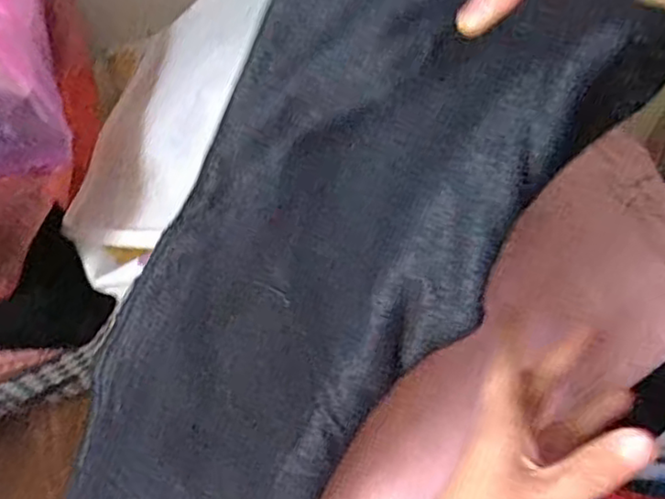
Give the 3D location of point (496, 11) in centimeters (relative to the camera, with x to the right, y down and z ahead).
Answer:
(6.7, -9.8, 28.9)

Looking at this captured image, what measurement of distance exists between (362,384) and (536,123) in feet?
0.415

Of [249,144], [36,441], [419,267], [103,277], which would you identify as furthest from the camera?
[36,441]

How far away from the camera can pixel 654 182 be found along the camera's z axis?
54.8 cm

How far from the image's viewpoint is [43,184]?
0.558m

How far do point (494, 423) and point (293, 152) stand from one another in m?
0.165

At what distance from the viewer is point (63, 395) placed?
2.618 ft

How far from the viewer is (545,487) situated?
1.006 ft

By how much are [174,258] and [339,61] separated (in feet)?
0.488

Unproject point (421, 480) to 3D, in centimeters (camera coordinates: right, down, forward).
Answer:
(4.8, 12.7, 37.2)

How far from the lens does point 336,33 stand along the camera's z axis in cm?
31.6

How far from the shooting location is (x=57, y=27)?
740 mm

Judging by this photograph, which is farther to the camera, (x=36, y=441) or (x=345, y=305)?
(x=36, y=441)

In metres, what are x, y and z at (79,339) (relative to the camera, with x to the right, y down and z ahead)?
(-0.262, 0.093, 0.675)

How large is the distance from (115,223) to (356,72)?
1.355 ft

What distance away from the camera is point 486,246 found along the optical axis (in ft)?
0.817

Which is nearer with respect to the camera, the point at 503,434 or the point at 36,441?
the point at 503,434

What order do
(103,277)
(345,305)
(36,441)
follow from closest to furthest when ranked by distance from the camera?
(345,305) < (103,277) < (36,441)

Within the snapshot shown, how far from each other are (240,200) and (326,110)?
0.233 ft

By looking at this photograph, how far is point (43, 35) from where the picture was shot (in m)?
0.601

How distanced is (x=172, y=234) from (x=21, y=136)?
0.245 metres

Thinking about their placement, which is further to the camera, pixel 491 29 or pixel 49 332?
pixel 49 332

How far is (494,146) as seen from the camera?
0.241 m
